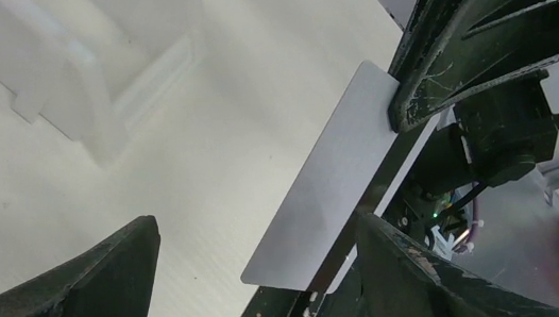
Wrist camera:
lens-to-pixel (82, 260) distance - 0.100 m
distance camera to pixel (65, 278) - 0.089 m
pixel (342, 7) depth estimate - 0.565 m
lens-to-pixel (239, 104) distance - 0.384 m
